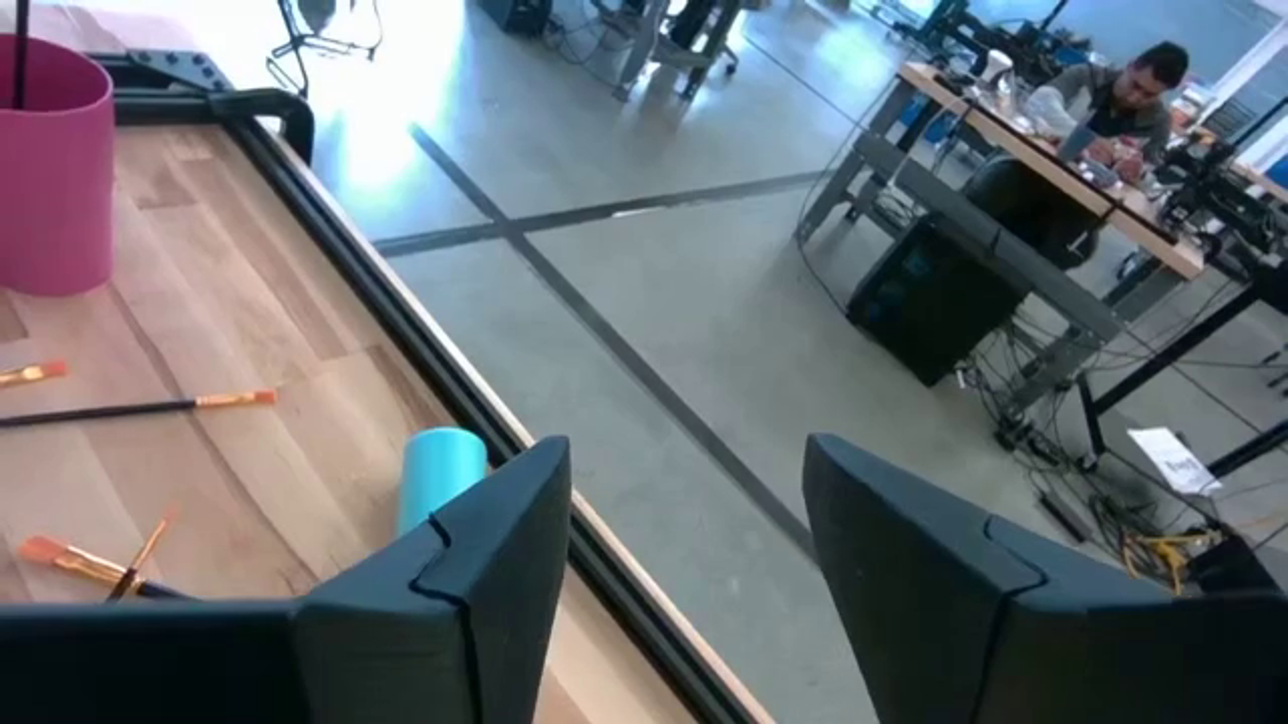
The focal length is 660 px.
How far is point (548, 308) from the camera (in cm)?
191.3
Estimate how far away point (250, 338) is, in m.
0.431
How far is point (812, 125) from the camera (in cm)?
414.3
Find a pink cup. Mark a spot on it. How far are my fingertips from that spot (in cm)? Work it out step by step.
Where the fingertips would meet: at (705, 468), depth ≈ 10.9 cm
Pink cup: at (55, 133), depth ≈ 33.4 cm
Ahead = object depth - fingertip depth = 33.4 - 10.9 = 22.5 cm
Right of the fingertips ≈ -31.1 cm
Down from the fingertips ≈ -13.3 cm
Straight-line distance = √(ahead² + right² + down²) = √(22.5² + (-31.1)² + (-13.3)²) = 40.6 cm
